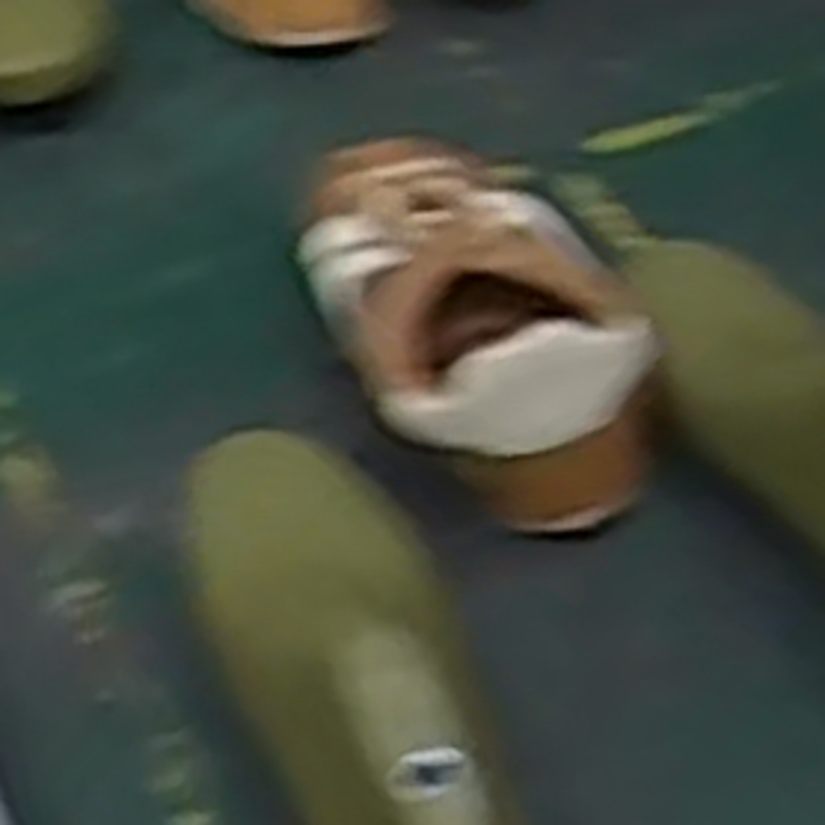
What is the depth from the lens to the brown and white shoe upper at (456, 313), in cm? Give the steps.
Opposite edges: (319, 165), (644, 489)
Physical span across the view: about 18.0 cm
Span in the image = sqrt((644 - 319)^2 + (489 - 165)^2) = 459 px
Focal length: about 2240 px
Depth = focal length * physical span / span in the image = 2240 * 18.0 / 459 = 87.8 cm
